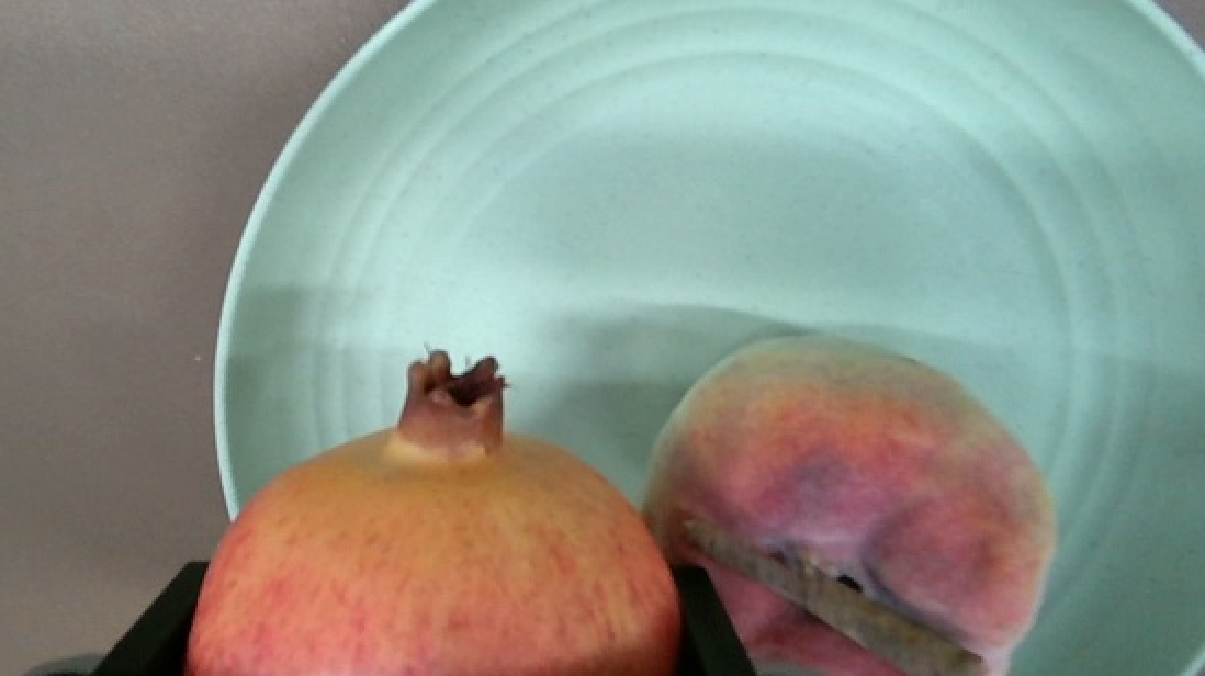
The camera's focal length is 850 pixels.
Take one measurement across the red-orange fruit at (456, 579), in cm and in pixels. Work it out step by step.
True size ≈ 6.8 cm
Endpoints: (205, 579), (672, 579)
Size in the image = 672 - 205 = 467 px
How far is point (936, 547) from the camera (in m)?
0.151
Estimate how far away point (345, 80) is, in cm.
17.1
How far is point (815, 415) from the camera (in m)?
0.159
